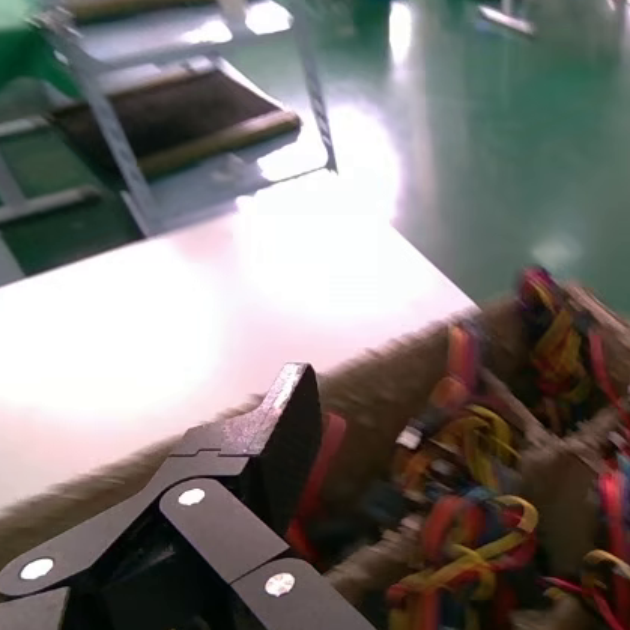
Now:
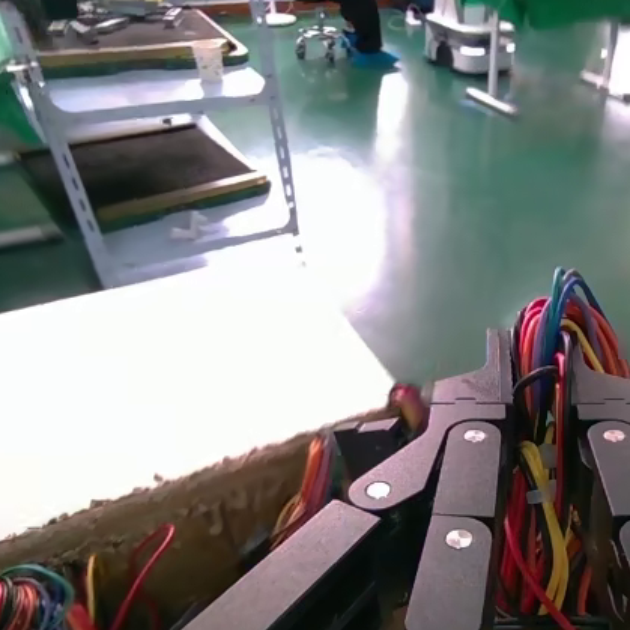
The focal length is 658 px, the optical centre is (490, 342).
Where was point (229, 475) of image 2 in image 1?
[378, 365]
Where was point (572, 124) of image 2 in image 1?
[590, 37]
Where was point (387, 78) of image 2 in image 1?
[395, 6]
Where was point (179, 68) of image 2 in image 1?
[198, 5]
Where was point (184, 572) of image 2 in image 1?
[343, 460]
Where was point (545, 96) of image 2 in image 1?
[561, 10]
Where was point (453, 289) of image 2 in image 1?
[487, 216]
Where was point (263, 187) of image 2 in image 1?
[293, 124]
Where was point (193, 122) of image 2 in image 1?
[213, 66]
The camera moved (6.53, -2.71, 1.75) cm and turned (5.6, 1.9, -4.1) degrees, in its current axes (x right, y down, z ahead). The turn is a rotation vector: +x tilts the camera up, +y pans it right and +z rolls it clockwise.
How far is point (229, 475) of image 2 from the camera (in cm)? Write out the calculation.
Match in image 1: (378, 365)
Lens distortion: small
Corrected for the turn = (378, 365) rotated by (-5.6, -1.9, 4.1) degrees = (351, 421)
Disparity in x = 351 - 229 = 122 px
Pixels from centre = 351 - 490 = -139 px
Depth = (focal length * move right - pixels from centre * move ahead) / disparity = (658 * 6.53 - (-139) * 1.75) / 122 = (4296.74 - (-243.25)) / 122 = 4539.99 / 122 = 37.2 cm
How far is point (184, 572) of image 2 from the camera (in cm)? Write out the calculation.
Match in image 1: (343, 460)
Lens distortion: small
Corrected for the turn = (343, 460) rotated by (-5.6, -1.9, 4.1) degrees = (306, 517)
Disparity in x = 306 - 184 = 122 px
Pixels from centre = 306 - 490 = -184 px
Depth = (focal length * move right - pixels from centre * move ahead) / disparity = (658 * 6.53 - (-184) * 1.75) / 122 = (4296.74 - (-322)) / 122 = 4618.74 / 122 = 37.9 cm
